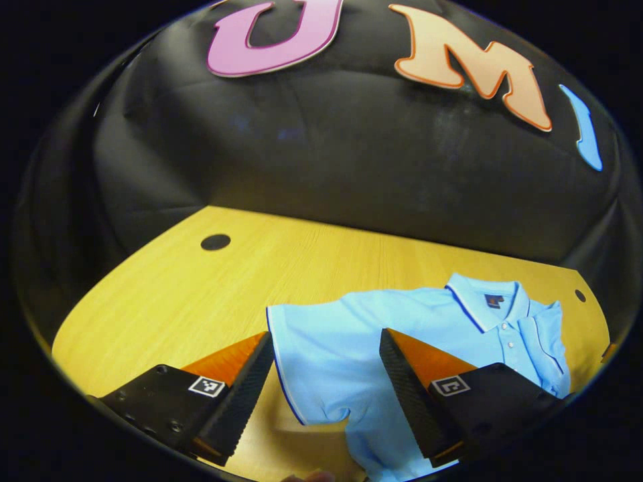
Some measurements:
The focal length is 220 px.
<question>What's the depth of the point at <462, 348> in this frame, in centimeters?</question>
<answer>Maybe 16.2 cm.</answer>
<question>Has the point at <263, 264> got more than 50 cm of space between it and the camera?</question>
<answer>No</answer>
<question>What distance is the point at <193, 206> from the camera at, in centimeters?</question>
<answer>Close to 42.9 cm.</answer>
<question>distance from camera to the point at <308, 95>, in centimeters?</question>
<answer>I'd estimate 25.4 cm.</answer>
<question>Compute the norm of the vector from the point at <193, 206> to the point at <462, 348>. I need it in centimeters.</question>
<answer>Roughly 56.3 cm in a straight line.</answer>
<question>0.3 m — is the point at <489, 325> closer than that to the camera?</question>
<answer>Yes</answer>
